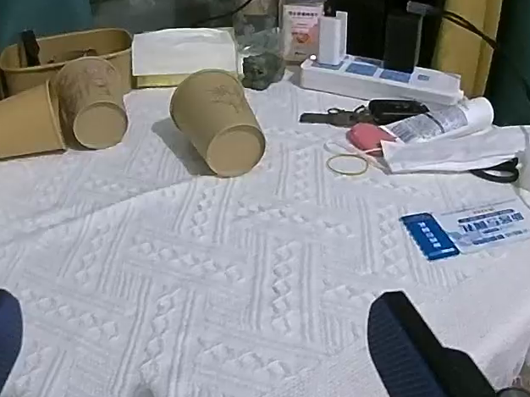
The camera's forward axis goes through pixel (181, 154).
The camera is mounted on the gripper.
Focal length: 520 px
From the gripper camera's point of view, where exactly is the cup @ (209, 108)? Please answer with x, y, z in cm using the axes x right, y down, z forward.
[1.4, -3.8, 44.5]
